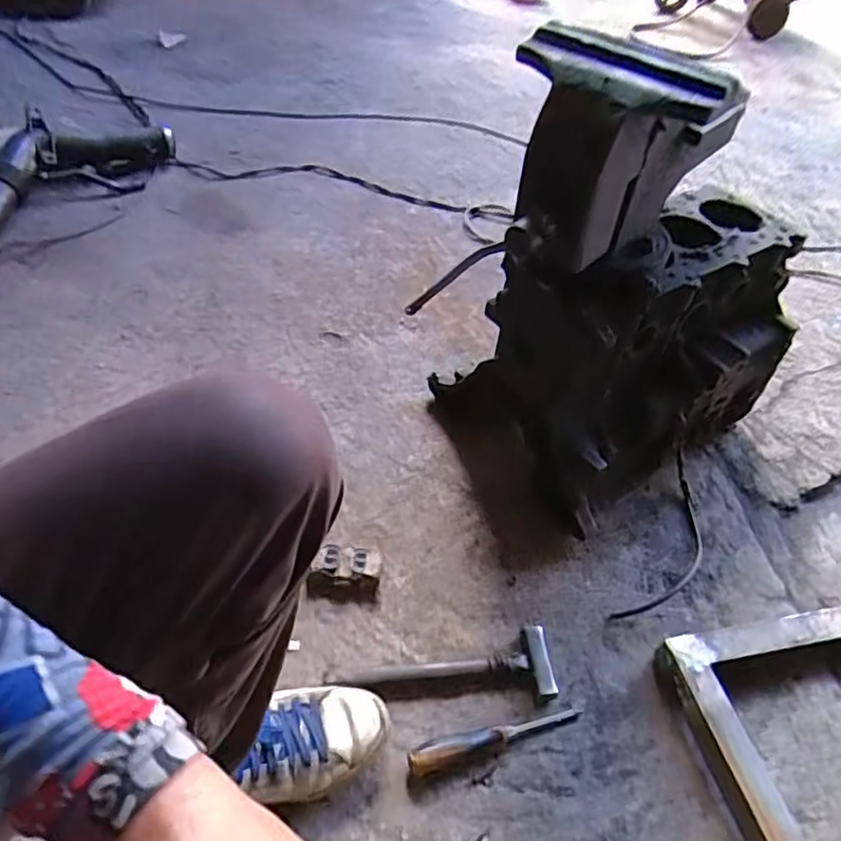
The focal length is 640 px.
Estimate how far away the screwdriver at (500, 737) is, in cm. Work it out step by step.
Opposite edges: (409, 773), (578, 708)
Real size parallel to the image plane ~ 19.4 cm
Size in pixels = sqrt((578 - 409)**2 + (773 - 708)**2) = 181 px
Distance from the camera = focal length * real size / size in pixels = 640 * 19.4 / 181 = 68.6 cm
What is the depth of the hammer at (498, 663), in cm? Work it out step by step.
Opposite edges: (329, 682), (558, 695)
Real size parallel to the image plane ~ 25.9 cm
Size in pixels = sqrt((558 - 329)**2 + (695 - 682)**2) = 229 px
Distance from the camera = focal length * real size / size in pixels = 640 * 25.9 / 229 = 72.4 cm
